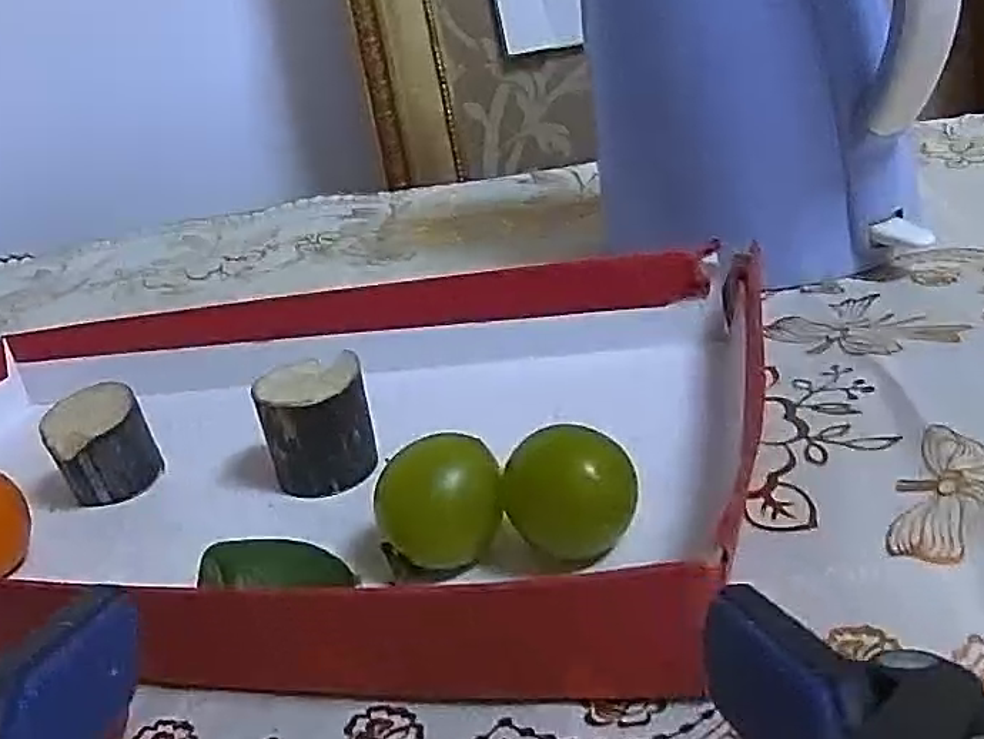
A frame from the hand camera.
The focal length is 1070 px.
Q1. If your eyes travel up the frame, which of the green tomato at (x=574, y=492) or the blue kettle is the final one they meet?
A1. the blue kettle

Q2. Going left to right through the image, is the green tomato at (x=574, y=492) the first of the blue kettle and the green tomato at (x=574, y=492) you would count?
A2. yes

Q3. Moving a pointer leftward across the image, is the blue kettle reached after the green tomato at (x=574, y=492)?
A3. no

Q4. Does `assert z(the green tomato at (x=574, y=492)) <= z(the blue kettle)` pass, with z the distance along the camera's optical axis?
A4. yes

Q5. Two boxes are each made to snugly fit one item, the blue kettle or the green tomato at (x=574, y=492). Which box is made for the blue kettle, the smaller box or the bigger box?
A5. the bigger box

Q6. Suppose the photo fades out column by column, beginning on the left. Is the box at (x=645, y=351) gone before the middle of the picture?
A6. no

